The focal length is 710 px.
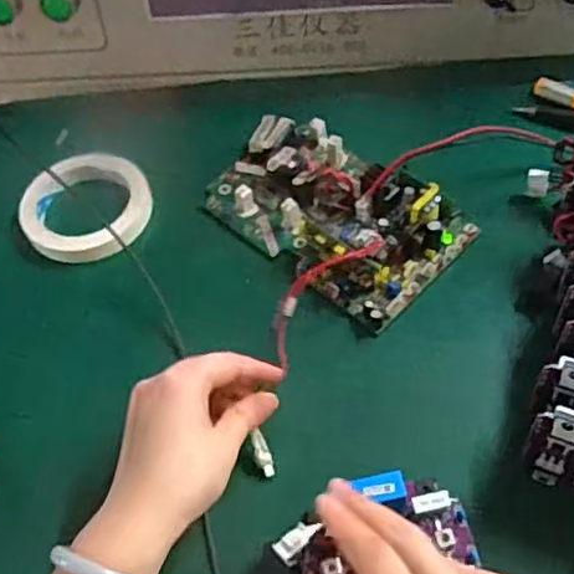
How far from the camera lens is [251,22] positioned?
24.54 inches

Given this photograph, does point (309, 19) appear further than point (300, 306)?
Yes

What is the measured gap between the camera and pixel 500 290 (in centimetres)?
51.5

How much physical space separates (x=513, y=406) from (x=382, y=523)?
17.3cm

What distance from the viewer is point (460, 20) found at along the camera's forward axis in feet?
1.987

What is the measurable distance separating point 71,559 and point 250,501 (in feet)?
0.399

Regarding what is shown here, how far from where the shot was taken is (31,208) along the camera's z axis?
589 mm

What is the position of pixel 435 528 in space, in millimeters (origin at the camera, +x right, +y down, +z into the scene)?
(89, 144, 414)

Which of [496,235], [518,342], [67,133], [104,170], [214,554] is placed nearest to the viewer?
[214,554]

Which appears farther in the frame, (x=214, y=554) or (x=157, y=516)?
(x=214, y=554)

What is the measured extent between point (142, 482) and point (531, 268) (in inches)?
12.57

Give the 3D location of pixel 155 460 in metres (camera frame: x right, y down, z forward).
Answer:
(-0.072, 0.095, 0.388)

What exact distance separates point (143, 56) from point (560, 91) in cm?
36.6

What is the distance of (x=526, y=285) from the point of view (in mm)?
518

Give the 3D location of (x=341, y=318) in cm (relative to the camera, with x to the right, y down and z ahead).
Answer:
(3.9, 2.3, 51.4)

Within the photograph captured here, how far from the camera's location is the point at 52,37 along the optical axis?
646mm

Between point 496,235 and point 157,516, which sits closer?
point 157,516

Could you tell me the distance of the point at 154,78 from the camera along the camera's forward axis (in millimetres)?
658

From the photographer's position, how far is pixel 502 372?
47.5cm

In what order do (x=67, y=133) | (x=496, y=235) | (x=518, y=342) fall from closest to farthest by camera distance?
(x=518, y=342) < (x=496, y=235) < (x=67, y=133)

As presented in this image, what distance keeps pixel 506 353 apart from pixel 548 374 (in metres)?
0.075

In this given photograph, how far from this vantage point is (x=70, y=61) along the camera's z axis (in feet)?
2.148

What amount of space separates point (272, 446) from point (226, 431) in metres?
0.050
